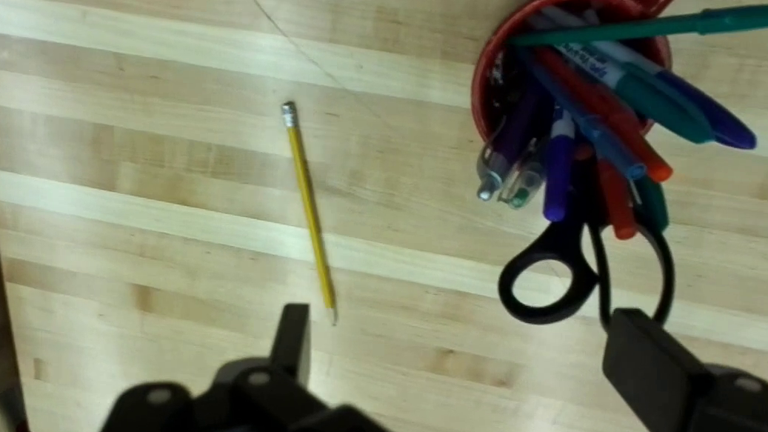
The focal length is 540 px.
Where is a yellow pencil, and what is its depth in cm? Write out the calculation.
Position in the image: (310, 211)
Edges: (287, 101), (333, 324)
Span in the image = √((333 − 287)² + (324 − 101)²) = 228 px
True span ≈ 17.8 cm
Distance from the camera = focal length × true span / span in the image = 540 × 17.8 / 228 = 42.2 cm
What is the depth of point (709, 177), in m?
0.352
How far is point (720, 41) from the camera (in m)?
0.318
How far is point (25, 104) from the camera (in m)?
0.409
